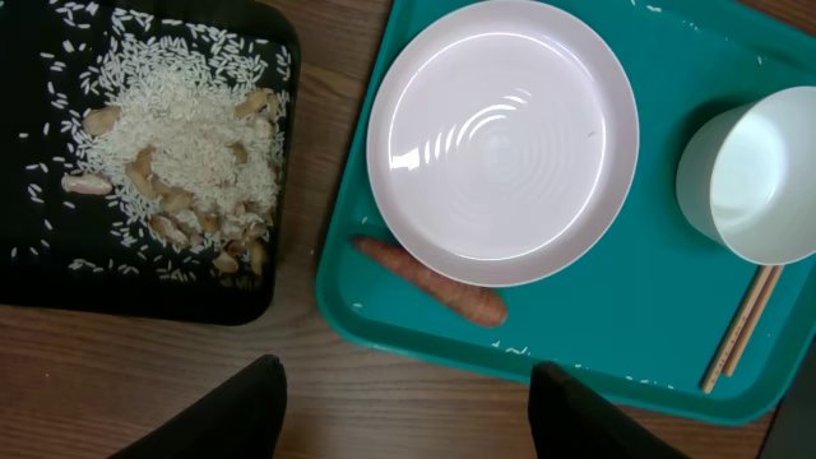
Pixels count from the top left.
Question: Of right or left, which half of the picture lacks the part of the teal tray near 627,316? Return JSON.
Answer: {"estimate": "left"}

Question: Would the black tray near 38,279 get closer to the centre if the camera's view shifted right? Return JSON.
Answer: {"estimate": "no"}

